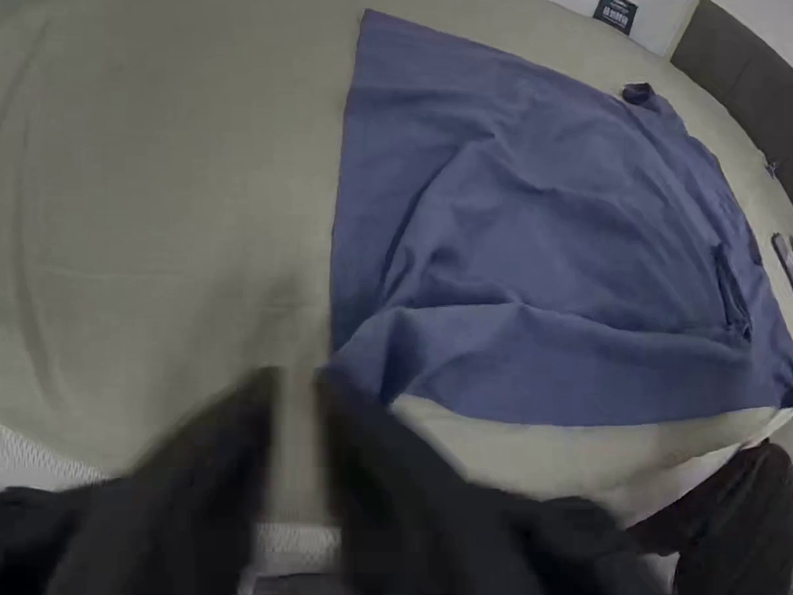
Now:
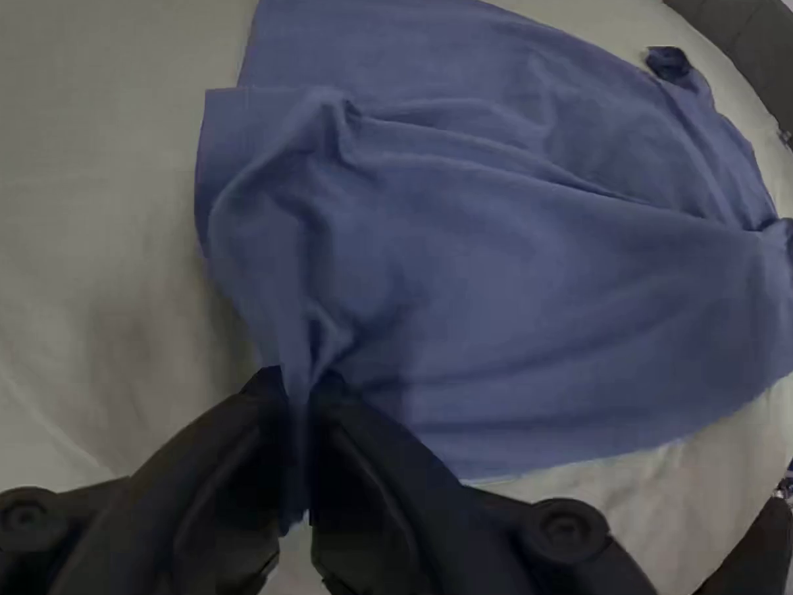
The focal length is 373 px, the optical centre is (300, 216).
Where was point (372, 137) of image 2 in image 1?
[430, 103]
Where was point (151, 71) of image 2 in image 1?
[310, 57]
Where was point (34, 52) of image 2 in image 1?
[225, 35]
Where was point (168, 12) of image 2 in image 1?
[310, 31]
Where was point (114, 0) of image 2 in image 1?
[271, 18]
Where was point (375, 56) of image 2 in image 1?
[431, 69]
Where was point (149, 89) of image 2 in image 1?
[312, 65]
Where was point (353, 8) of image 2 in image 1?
[418, 44]
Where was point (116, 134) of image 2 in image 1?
[298, 80]
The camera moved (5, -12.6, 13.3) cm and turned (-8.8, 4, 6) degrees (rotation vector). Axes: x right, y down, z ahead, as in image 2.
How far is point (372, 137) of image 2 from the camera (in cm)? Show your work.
Match in image 1: (430, 103)
Lens distortion: too large to triangulate
Estimated depth ≈ 17.7 cm
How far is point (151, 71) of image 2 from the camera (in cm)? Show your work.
Match in image 1: (310, 57)
Lens distortion: too large to triangulate
Estimated depth ≈ 18.5 cm
